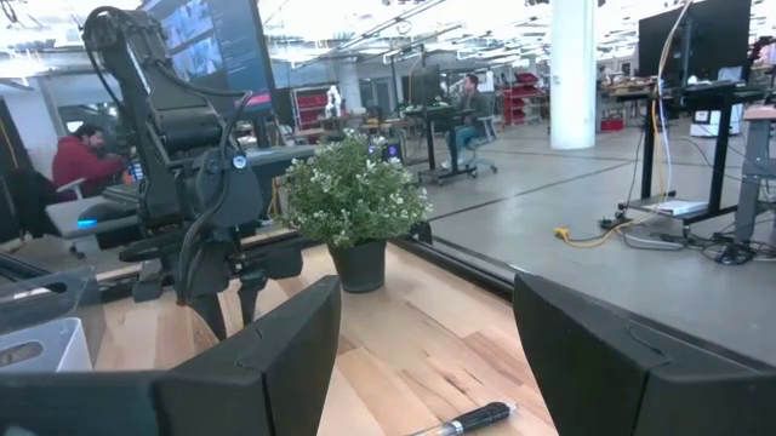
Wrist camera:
What's the approach distance from the fingertips to the small potted plant?
Answer: Roughly 36.1 centimeters.
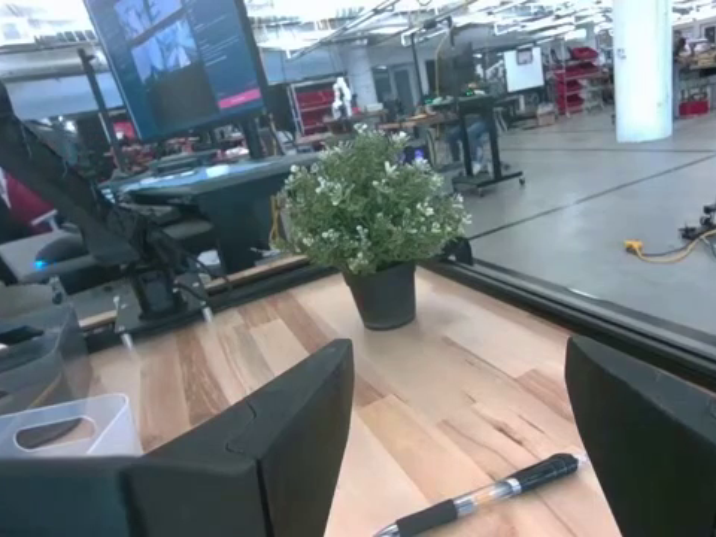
What's the approach distance from the fingertips to the pen?
Answer: Roughly 15.1 centimeters.
